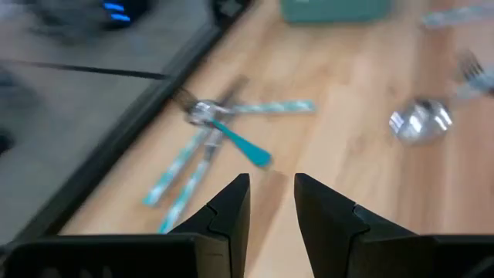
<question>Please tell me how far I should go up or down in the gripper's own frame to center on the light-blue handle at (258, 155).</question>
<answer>57 millimetres down</answer>
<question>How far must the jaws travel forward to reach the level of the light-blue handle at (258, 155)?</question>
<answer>Approximately 165 millimetres</answer>
